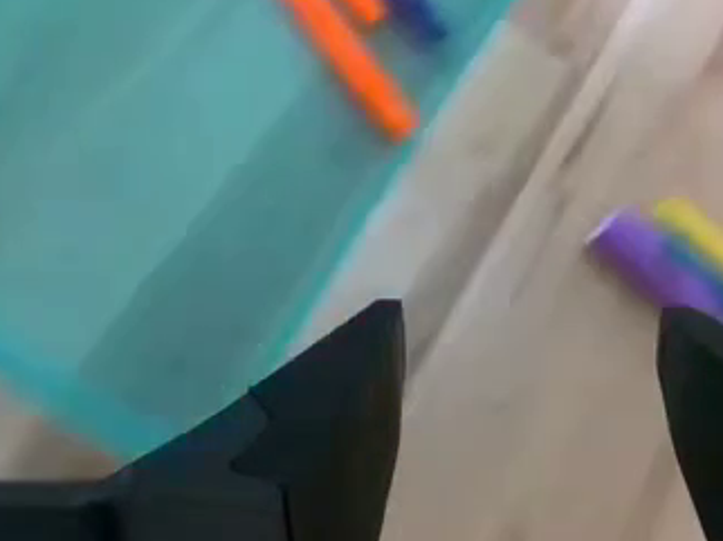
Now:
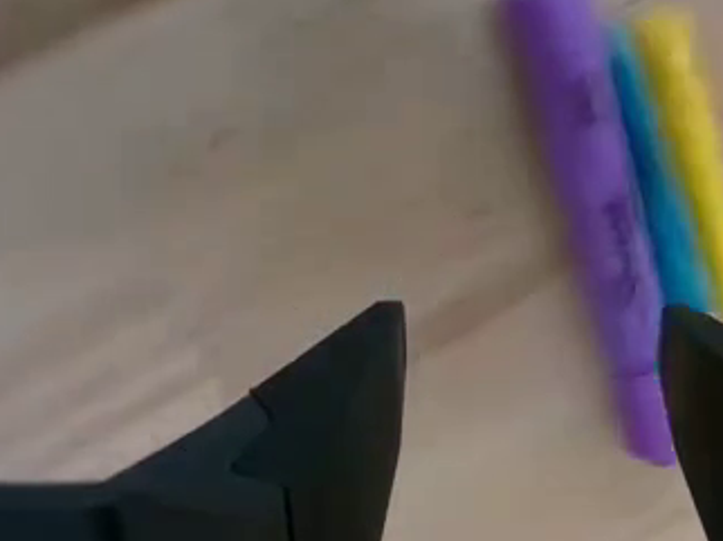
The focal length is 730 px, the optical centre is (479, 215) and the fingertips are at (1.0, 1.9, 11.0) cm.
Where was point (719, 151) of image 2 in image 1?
out of view
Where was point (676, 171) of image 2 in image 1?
out of view
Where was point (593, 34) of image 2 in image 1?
[647, 236]
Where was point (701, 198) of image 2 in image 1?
out of view
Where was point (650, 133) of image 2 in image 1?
[703, 265]
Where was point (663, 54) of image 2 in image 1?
[680, 221]
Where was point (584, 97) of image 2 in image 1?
[662, 269]
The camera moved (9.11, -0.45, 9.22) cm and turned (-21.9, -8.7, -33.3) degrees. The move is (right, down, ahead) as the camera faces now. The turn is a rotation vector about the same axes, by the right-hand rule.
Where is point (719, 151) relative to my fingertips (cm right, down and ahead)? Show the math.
Same point in image 1: out of view, so can't triangulate
Depth ≈ 18.3 cm
Right of the camera = (x − centre x) × depth / focal length = (719 − 479) × 18.3 / 730 = 6.0 cm
Down from the camera = (y − centre y) × depth / focal length = (151 − 215) × 18.3 / 730 = -1.6 cm
From the fingertips = (right, down, depth) − fingertips = (6.0, -1.6, 18.3) − (1.0, 1.9, 11.0) = (5.0, -3.5, 7.3) cm
If I closed now, would that point be between the fingertips? no
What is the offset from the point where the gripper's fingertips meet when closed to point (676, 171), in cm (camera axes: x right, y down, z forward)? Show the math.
Same point in image 1: out of view, so can't triangulate
Depth ≈ 17.5 cm
Right of the camera = (x − centre x) × depth / focal length = (676 − 479) × 17.5 / 730 = 4.7 cm
Down from the camera = (y − centre y) × depth / focal length = (171 − 215) × 17.5 / 730 = -1.1 cm
From the fingertips = (right, down, depth) − fingertips = (4.7, -1.1, 17.5) − (1.0, 1.9, 11.0) = (3.7, -3.0, 6.5) cm
If I closed now, would that point be between the fingertips? no
